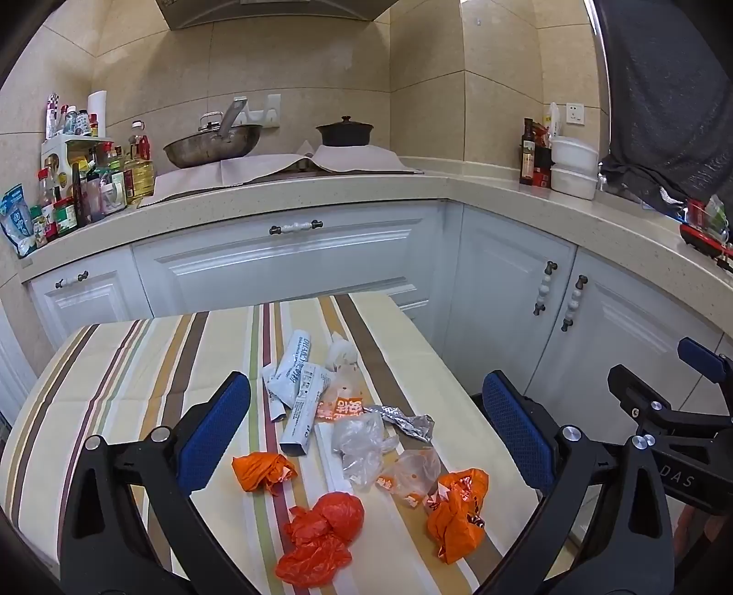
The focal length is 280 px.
Is the gap between the camera and pixel (546, 135) smaller than 30 centimeters? Answer yes or no.

no

Depth-wise, how much farther is pixel (310, 141) than pixel (189, 293) in cm? Roughly is fine.

about 45 centimeters

please estimate depth for pixel (584, 148)
Answer in cm. Roughly is fine.

about 59 centimeters

Tell which is farther away: pixel (179, 242) or pixel (141, 380).

pixel (179, 242)

Estimate the distance that separates pixel (546, 135) and pixel (471, 128). Answer in cm. Roughly is fine.

about 30 centimeters

How far away from the viewer does pixel (471, 128) sit in cm? Roughly is fine.

about 73 centimeters

Taking depth into account, what's the distance between pixel (584, 148) and pixel (179, 242) in cm? Roughly is fine.

about 113 centimeters

